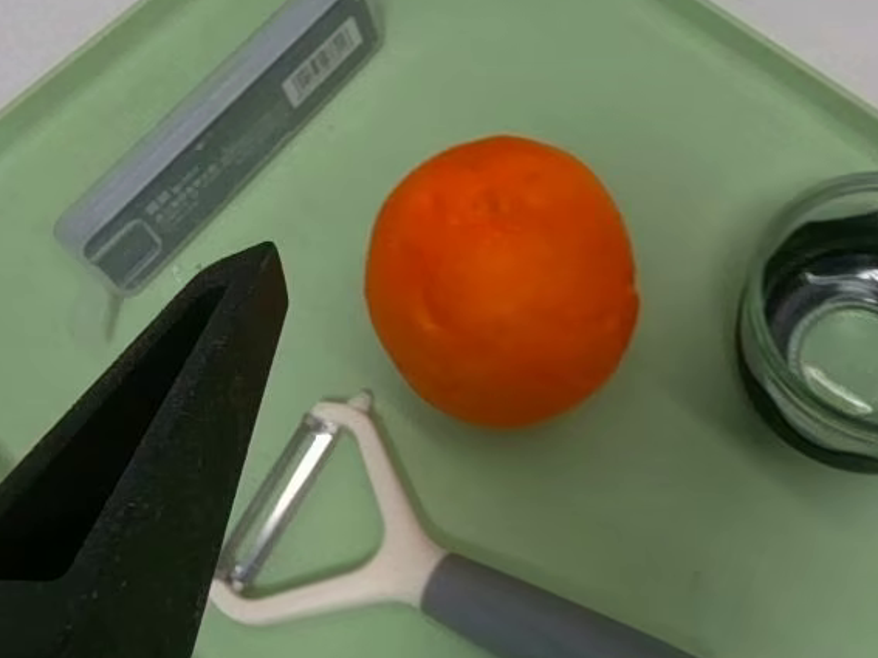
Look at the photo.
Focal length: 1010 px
**Question:** Tell me how wide the orange fruit is. Reply in plain English.
**Answer:** 0.069 m wide.

**Question:** How far away from the viewer does the orange fruit sit? Reply in plain English.
**Answer:** Estimated at 0.241 m.

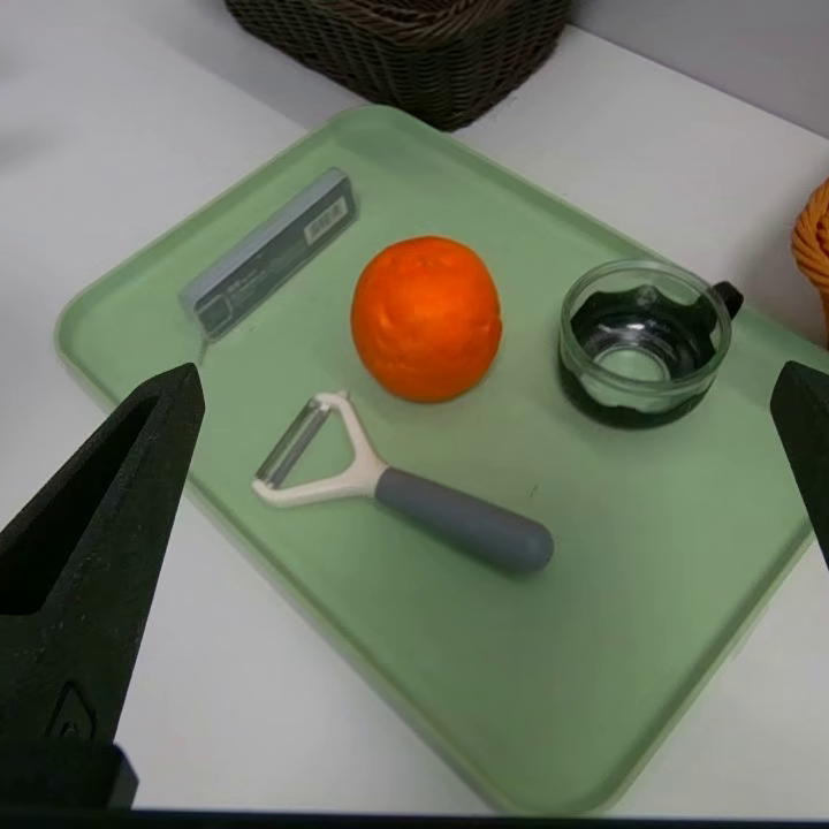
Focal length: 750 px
**Question:** How far away from the viewer does the orange fruit sit? Reply in plain English.
**Answer:** Estimated at 0.333 m.

